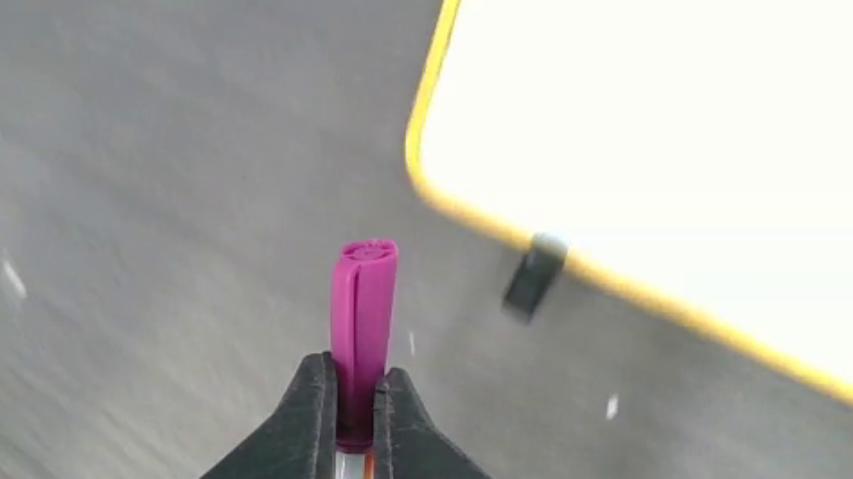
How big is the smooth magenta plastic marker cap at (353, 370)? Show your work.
True span: about 4.0 cm
Edge pixels: (345, 446), (368, 241)
Span in pixels = sqrt((368 - 345)^2 + (446 - 241)^2) = 206 px
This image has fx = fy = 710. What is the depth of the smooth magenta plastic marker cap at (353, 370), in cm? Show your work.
Depth = focal length * true span / span in pixels = 710 * 4.0 / 206 = 13.8 cm
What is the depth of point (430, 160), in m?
0.27
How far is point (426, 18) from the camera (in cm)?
31.1
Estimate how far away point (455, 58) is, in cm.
24.4
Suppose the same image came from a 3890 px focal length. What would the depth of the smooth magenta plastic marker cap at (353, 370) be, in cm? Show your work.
Depth = focal length * true span / span in pixels = 3890 * 4.0 / 206 = 75.5 cm
